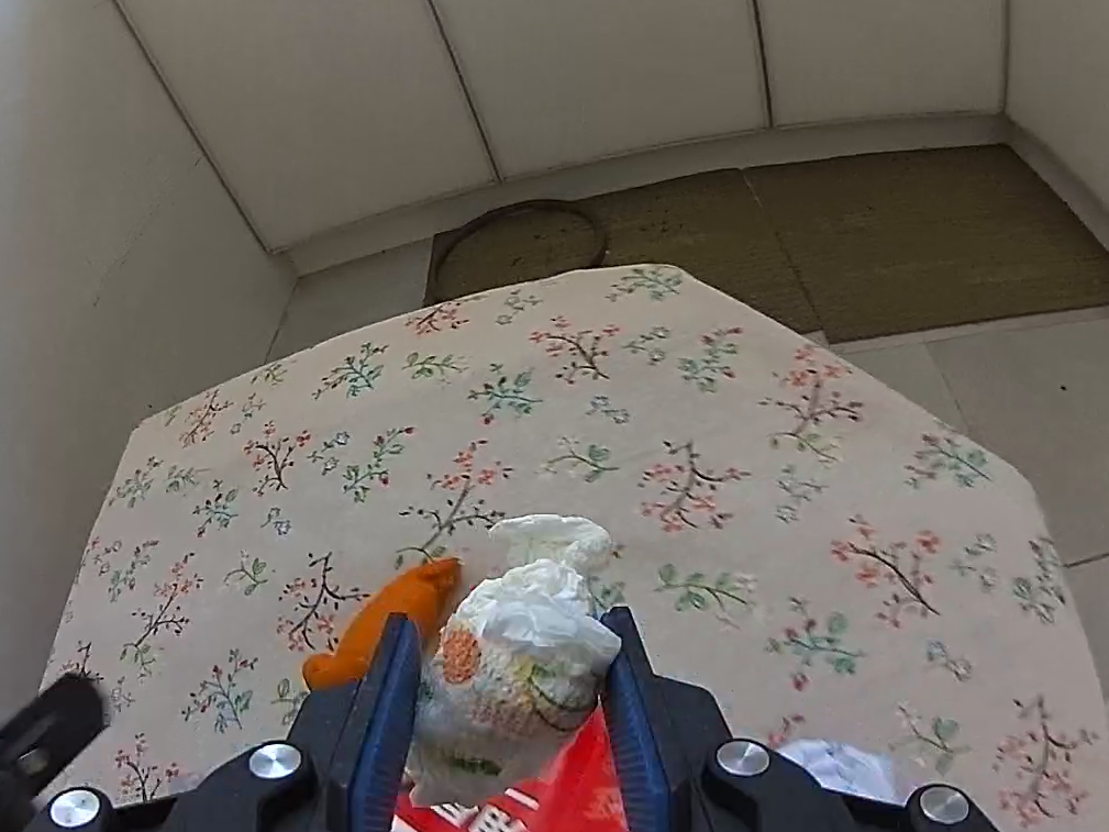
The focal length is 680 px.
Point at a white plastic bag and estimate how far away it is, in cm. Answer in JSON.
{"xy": [519, 661], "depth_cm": 11.3}
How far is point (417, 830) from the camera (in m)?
0.20
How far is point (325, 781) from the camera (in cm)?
8.1
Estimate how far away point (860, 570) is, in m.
0.28
